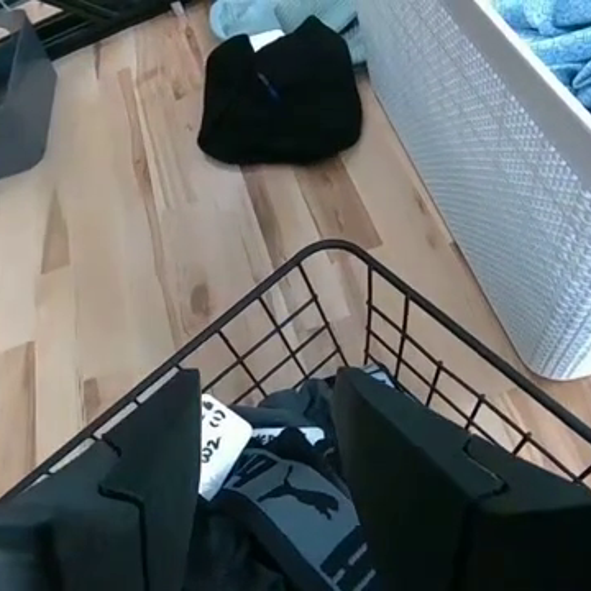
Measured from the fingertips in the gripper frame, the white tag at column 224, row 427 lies 12 mm left, 103 mm down and 137 mm forward.
